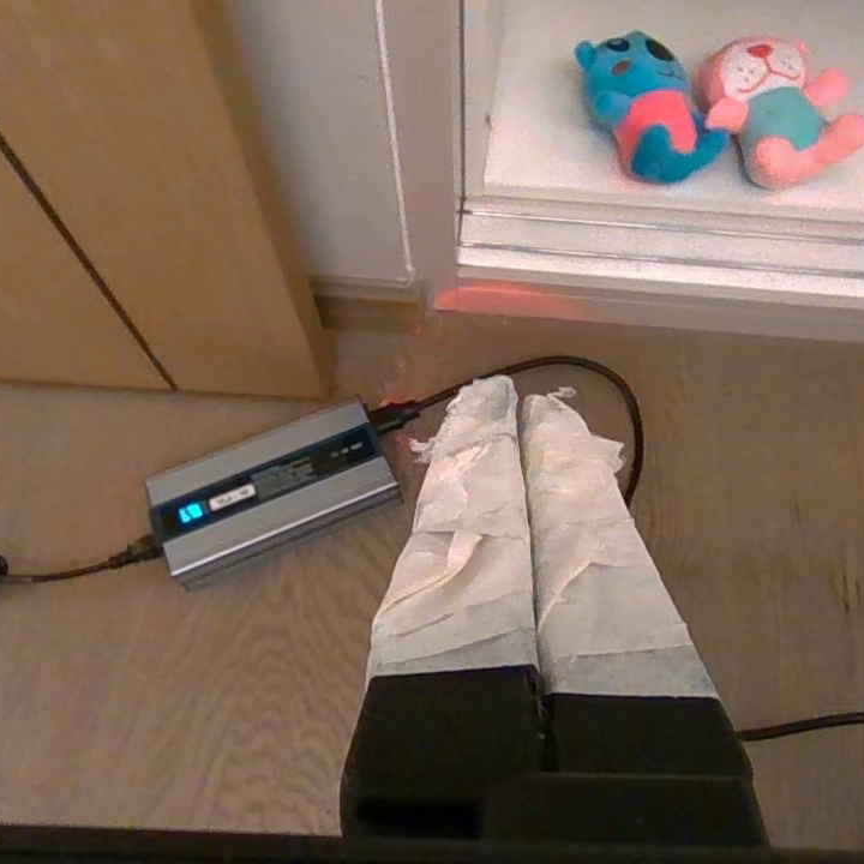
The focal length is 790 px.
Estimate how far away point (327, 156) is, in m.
0.658
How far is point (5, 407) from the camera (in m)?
0.829
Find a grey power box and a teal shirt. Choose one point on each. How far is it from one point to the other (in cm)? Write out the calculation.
Grey power box: pixel (271, 490), depth ≈ 72.7 cm
Teal shirt: pixel (784, 115), depth ≈ 76.6 cm
Gap in the image plane ≈ 61.6 cm
Depth gap = 76.6 − 72.7 = 3.9 cm
Straight-line distance = √(gap in the image plane² + depth gap²) = √(61.6² + 3.9²) = 61.7 cm
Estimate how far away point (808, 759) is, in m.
0.659
